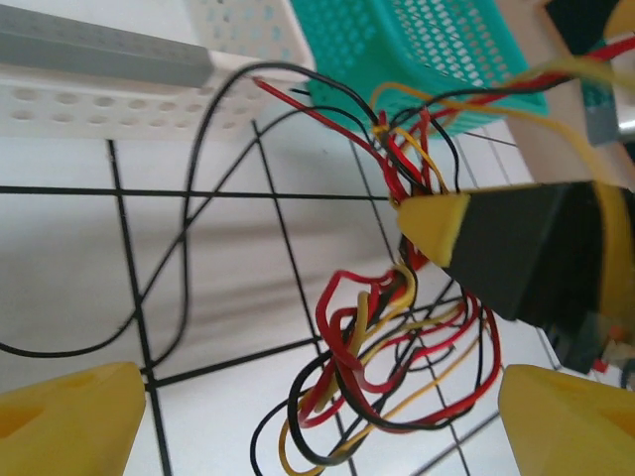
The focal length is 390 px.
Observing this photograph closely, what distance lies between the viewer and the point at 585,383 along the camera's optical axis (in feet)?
0.260

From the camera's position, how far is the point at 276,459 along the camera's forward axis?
0.202 meters

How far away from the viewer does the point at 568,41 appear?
0.610m

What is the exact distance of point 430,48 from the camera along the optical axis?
46.4 cm

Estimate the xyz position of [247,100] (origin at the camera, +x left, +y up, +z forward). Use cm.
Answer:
(3.7, 7.7, 21.5)

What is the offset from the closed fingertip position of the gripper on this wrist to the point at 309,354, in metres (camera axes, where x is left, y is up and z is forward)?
(0.005, -0.035, 0.145)

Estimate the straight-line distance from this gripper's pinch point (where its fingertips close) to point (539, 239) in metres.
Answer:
0.109

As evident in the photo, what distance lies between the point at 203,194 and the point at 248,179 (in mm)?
36

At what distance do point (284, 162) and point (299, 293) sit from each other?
9.9cm

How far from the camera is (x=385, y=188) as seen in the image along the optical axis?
0.353 m

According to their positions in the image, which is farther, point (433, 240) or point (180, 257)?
point (180, 257)

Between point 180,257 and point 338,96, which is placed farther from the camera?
point 338,96

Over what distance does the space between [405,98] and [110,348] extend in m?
0.243

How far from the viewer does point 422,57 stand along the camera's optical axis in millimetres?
471

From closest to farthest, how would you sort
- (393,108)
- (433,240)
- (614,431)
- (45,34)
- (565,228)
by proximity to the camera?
(614,431), (45,34), (565,228), (433,240), (393,108)

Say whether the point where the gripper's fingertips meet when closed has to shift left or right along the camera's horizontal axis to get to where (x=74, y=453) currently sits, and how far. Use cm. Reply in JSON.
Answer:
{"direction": "left", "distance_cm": 4.4}

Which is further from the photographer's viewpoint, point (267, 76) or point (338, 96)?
point (338, 96)

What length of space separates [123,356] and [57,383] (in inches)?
4.24

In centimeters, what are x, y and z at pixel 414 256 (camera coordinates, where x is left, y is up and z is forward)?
(-4.8, -0.8, 19.1)

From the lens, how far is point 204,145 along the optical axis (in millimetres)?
250

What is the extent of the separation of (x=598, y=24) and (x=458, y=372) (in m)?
0.589

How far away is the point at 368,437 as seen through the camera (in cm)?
24.1

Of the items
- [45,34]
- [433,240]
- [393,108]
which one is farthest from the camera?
[393,108]

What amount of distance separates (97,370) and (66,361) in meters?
0.100

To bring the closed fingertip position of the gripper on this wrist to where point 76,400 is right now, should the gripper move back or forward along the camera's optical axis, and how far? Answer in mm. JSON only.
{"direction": "back", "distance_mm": 21}

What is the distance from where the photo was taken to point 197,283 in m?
0.213

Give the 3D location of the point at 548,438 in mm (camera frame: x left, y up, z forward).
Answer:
(-46, -39, 76)
